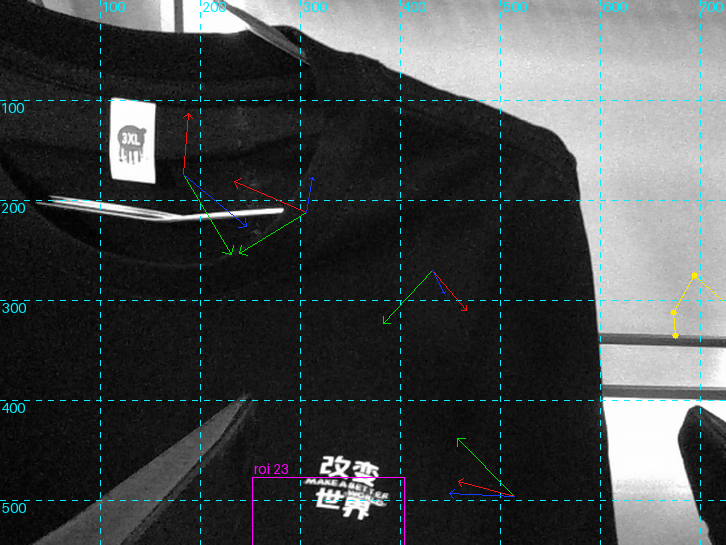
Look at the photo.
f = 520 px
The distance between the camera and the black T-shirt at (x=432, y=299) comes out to 25 cm.
